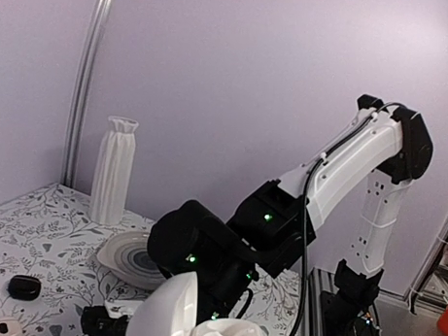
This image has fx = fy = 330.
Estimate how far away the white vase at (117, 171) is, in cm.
71.5
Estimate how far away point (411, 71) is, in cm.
63.5
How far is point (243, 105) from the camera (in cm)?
73.9
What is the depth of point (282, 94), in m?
0.715
